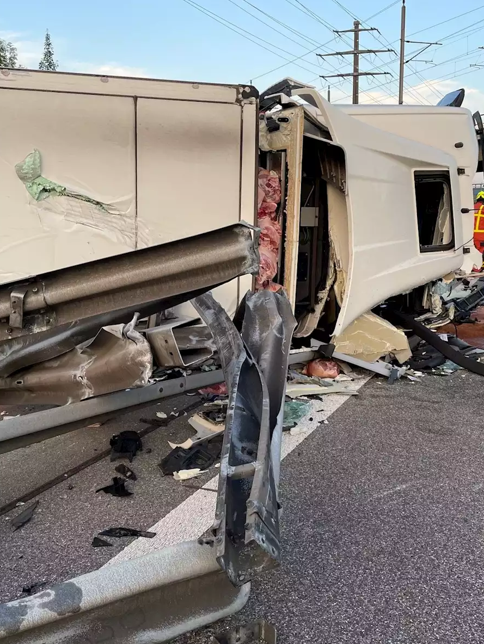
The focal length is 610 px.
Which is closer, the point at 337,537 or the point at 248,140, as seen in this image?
the point at 337,537

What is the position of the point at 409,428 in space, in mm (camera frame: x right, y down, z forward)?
(1255, 802, 4543)

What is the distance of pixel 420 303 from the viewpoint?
7276 millimetres

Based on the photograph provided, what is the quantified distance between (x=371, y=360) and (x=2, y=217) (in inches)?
144

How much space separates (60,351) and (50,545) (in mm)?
1024

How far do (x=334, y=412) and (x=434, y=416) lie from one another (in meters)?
0.80

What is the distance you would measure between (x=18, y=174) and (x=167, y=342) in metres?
1.54

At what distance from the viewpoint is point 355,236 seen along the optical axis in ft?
17.4

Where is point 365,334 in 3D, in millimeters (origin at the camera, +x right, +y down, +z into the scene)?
(1202, 123, 5904)

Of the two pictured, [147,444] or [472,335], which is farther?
[472,335]

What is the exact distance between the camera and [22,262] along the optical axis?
390 cm

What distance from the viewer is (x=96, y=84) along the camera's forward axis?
12.7 feet

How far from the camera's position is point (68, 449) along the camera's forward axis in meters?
4.08

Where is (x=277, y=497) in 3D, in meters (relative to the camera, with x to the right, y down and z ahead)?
(0.12, 0.61, 2.09)

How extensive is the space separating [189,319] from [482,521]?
204cm

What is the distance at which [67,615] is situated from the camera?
1.79 m

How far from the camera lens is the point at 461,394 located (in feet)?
18.2

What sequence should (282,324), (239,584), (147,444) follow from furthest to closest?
1. (147,444)
2. (282,324)
3. (239,584)

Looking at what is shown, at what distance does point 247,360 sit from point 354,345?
11.6ft

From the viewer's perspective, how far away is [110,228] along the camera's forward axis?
13.3ft

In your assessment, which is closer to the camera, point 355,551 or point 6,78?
point 355,551

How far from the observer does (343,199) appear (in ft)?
17.5

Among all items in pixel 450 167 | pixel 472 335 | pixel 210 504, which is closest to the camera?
pixel 210 504
